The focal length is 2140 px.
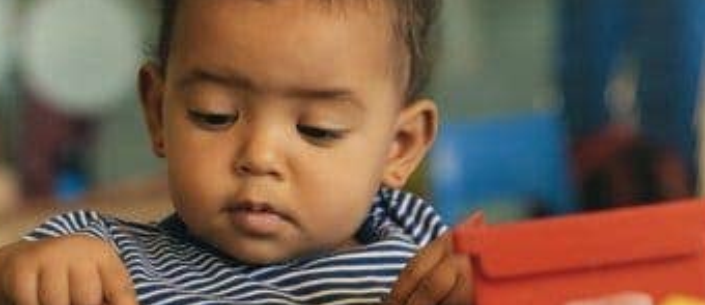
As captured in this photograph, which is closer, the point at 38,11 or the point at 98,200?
the point at 98,200

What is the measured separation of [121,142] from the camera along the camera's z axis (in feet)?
18.8

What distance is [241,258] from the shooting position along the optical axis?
1.11 metres

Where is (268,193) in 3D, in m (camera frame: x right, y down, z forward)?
(-0.04, 0.02, 1.07)

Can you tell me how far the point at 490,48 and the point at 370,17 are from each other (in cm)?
490

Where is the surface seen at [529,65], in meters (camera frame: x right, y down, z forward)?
(0.50, -0.24, 6.02)

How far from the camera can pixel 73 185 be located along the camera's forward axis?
5.22m

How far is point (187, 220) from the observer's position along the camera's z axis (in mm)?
1118

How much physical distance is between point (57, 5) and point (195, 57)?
473 centimetres

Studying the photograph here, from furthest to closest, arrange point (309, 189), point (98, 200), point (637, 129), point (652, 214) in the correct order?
point (637, 129) > point (98, 200) > point (309, 189) > point (652, 214)

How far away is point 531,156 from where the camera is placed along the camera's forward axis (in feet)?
13.6

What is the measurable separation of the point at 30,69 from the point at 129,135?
1.11 feet

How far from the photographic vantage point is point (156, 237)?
1.17m

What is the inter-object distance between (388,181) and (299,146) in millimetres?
199

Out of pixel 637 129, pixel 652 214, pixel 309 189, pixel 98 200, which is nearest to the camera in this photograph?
pixel 652 214

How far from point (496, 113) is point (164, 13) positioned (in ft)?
15.8

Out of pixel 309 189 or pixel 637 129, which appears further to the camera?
pixel 637 129

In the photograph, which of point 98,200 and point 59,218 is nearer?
point 59,218

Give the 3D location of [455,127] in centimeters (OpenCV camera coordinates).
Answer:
(20, -5, 415)

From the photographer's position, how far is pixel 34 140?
5744mm

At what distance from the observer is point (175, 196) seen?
1.11 m

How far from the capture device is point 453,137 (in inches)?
162

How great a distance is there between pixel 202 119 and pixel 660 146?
3562 millimetres
